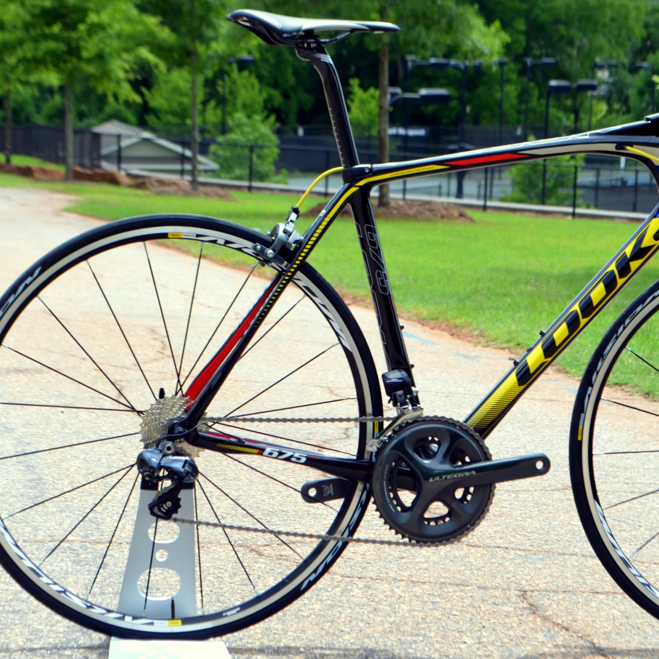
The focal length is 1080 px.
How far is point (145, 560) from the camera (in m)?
2.863
